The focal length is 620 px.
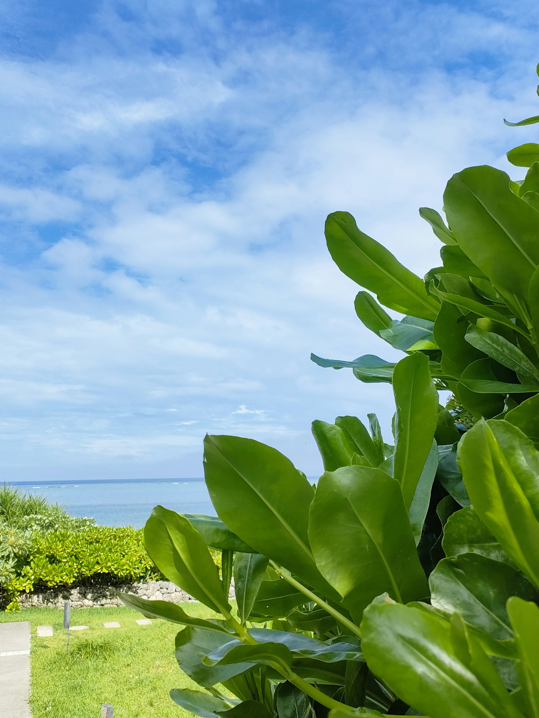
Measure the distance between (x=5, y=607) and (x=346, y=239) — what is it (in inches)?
431

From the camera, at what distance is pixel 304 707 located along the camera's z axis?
491 millimetres

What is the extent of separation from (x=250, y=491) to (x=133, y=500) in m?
69.9

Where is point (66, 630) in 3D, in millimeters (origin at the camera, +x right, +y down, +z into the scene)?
(-2718, 3632, 8407)

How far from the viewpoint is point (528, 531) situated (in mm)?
252

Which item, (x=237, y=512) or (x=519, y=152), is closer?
(x=237, y=512)

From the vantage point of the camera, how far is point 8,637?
8.15m

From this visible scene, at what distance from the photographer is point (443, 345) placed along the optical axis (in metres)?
0.46

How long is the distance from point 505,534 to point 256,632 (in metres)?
0.25

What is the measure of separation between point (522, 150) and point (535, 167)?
0.59ft

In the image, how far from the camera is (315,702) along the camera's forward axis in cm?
44

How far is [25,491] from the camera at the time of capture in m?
12.3

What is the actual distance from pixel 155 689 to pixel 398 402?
734 cm

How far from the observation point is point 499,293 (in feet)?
1.28

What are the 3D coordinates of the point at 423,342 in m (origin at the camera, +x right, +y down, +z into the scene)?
(0.14, -0.02, 0.57)

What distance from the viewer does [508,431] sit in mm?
280

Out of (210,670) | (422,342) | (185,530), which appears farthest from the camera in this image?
(422,342)

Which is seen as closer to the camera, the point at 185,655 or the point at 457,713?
the point at 457,713

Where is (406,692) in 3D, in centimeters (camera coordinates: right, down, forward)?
(5, 12, 22)

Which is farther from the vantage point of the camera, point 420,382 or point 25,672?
point 25,672

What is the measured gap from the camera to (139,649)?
793 centimetres

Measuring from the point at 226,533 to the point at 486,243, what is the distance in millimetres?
263

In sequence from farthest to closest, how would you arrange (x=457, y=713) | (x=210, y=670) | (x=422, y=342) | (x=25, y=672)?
(x=25, y=672)
(x=422, y=342)
(x=210, y=670)
(x=457, y=713)
